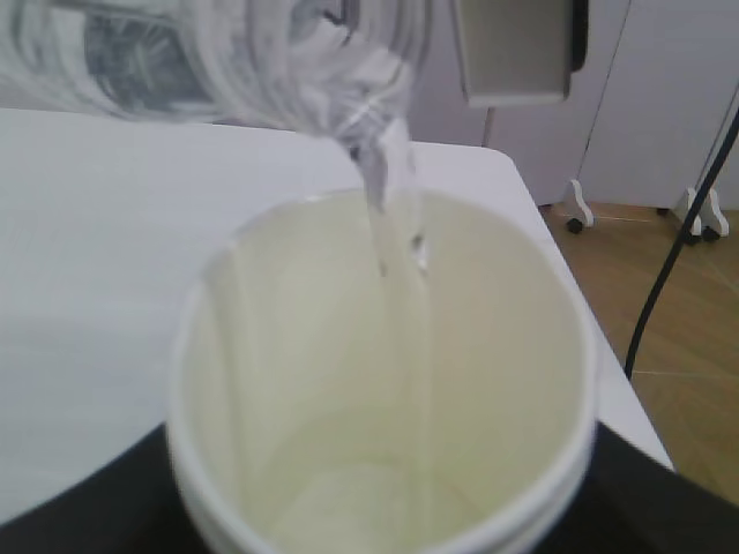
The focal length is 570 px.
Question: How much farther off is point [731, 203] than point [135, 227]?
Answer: Something like 149.6 centimetres.

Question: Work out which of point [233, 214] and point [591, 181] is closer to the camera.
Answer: Point [233, 214], I think.

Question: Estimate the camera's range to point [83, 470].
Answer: I'd say 20.2 centimetres.

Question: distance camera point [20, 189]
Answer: I'd say 36.5 centimetres.

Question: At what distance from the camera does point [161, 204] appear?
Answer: Maybe 36.6 centimetres.

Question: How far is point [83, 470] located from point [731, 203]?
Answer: It comes to 207.7 centimetres.

